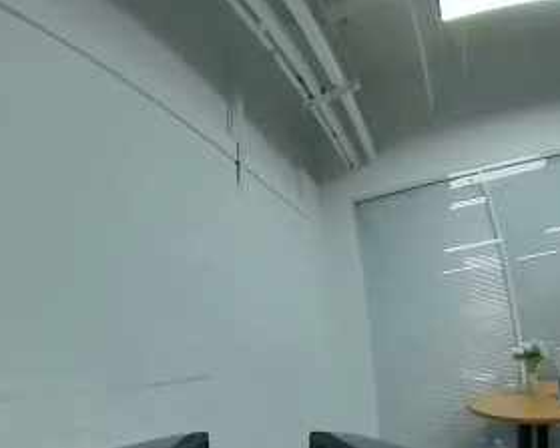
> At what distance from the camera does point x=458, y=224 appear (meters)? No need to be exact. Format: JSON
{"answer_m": 2.4}
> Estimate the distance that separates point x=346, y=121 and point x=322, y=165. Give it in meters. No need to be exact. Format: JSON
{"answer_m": 0.6}
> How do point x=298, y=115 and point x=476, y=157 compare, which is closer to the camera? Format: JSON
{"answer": "point x=476, y=157"}
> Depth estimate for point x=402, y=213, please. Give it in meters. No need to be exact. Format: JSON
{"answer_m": 2.6}
